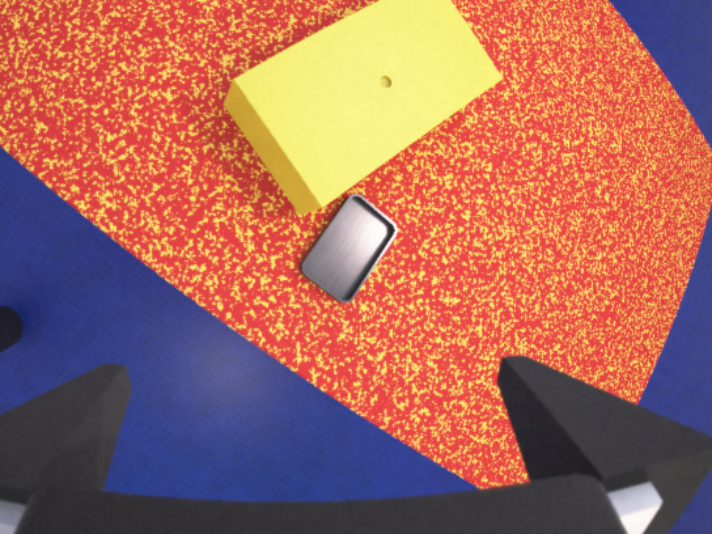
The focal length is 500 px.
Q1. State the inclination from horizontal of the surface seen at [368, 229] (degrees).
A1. 0 deg

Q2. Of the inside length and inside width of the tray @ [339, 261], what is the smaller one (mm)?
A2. 45 mm

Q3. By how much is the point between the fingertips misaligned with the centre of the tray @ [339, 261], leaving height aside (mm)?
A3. 109 mm

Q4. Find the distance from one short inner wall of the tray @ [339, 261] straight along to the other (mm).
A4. 73 mm

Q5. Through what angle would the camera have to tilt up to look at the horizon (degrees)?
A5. 68 deg

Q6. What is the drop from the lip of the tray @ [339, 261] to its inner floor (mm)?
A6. 8 mm

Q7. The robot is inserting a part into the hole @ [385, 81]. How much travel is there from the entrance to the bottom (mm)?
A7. 4 mm

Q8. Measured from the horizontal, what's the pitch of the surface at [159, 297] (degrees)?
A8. 0 deg

